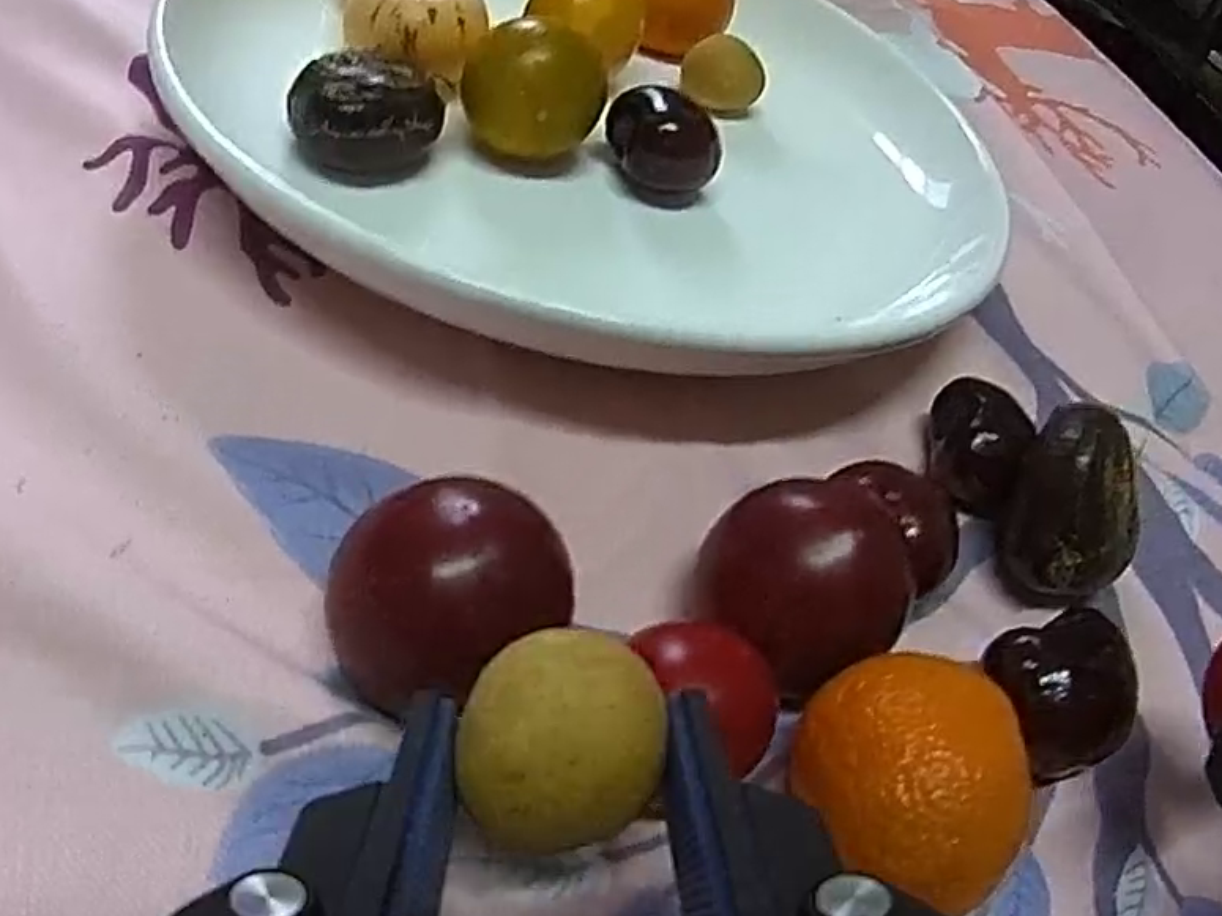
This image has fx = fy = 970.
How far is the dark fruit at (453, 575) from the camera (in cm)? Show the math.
True size: about 3.8 cm
Endpoints: (339, 658), (541, 513)
Size in the image = sqrt((541 - 339)^2 + (658 - 513)^2) = 249 px
Depth = focal length * true size / size in the image = 970 * 3.8 / 249 = 14.8 cm
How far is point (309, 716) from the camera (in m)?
0.150
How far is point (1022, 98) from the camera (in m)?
0.396
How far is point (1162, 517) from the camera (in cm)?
23.6
